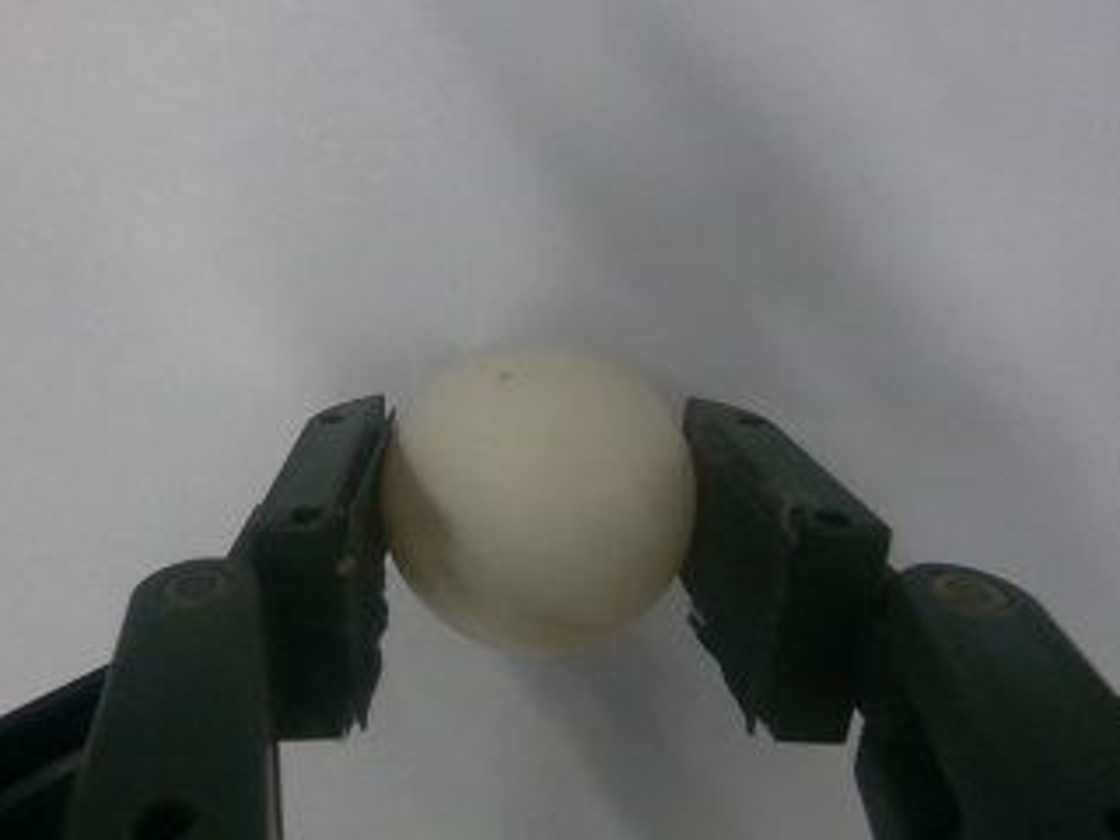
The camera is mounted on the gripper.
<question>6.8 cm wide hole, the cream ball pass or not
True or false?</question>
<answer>True</answer>
